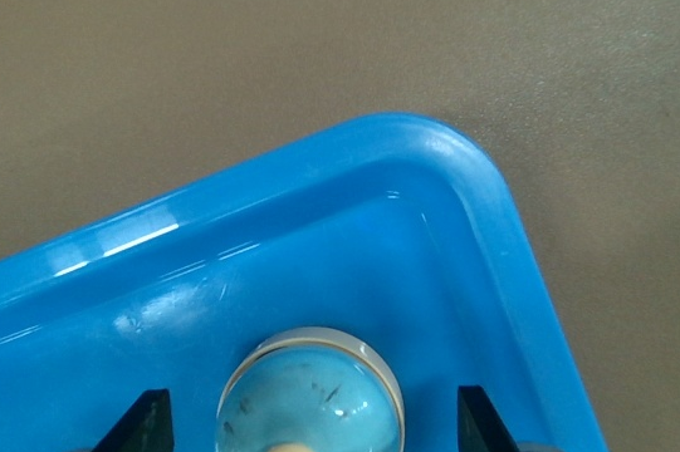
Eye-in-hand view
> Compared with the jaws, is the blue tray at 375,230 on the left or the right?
right
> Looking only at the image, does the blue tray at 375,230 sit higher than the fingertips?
yes
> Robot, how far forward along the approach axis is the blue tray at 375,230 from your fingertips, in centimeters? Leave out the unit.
1.3
